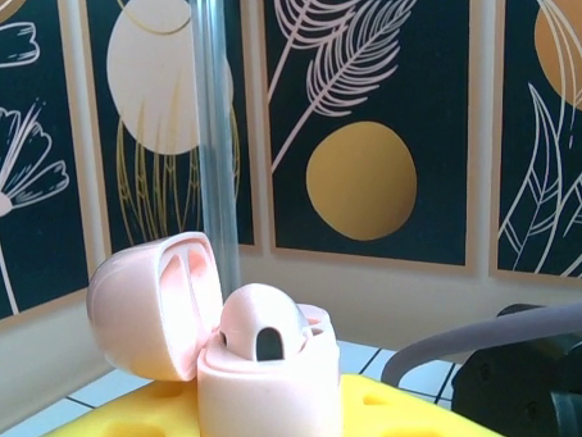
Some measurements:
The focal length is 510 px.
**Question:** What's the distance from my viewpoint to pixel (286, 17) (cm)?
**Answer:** Roughly 77.7 cm.

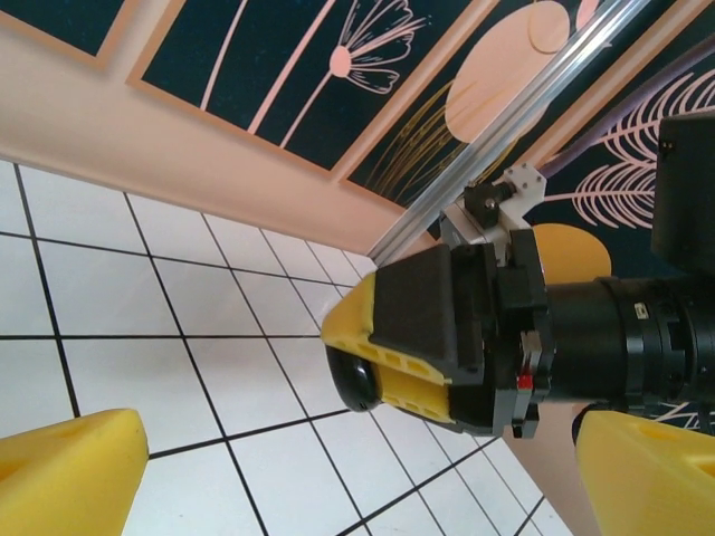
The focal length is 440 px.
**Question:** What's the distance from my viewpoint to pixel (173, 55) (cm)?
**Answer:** Roughly 43.6 cm.

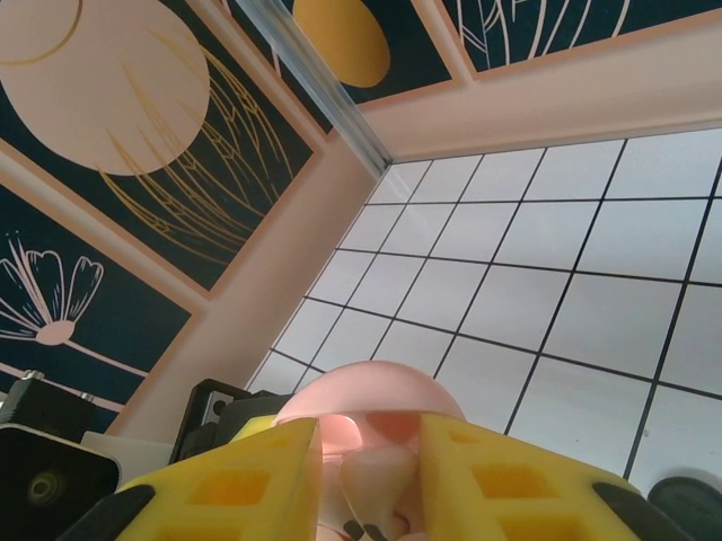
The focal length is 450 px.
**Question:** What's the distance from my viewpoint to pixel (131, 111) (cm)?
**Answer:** Roughly 60.3 cm.

